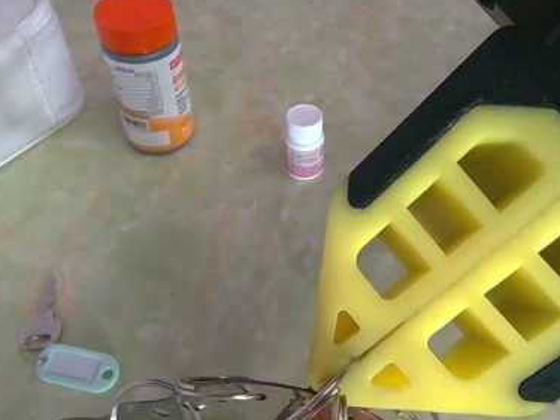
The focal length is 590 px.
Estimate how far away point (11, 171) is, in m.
0.436
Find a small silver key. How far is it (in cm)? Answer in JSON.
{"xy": [39, 325], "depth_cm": 35.2}
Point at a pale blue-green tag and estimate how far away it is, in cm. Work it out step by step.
Pixel: (76, 366)
Edge pixels: (38, 360), (118, 377)
Span in pixels = √((118 - 38)² + (377 - 360)²) = 82 px
Actual span ≈ 4.9 cm
Distance = focal length × actual span / span in pixels = 590 × 4.9 / 82 = 35.3 cm
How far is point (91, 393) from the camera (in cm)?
32.7
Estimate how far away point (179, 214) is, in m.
0.414
